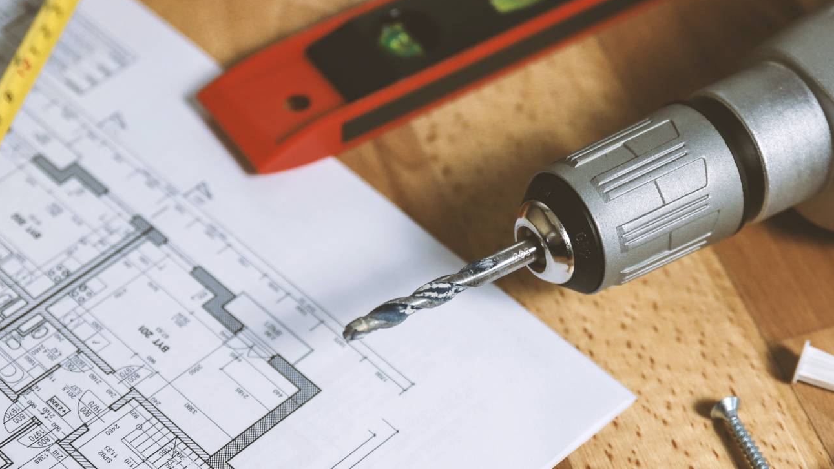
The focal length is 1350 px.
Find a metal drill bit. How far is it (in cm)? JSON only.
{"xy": [446, 287], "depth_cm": 38.3}
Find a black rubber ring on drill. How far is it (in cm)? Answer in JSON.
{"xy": [738, 152], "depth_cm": 39.1}
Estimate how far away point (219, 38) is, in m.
0.483
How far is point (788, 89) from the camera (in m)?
0.396
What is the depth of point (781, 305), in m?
0.425
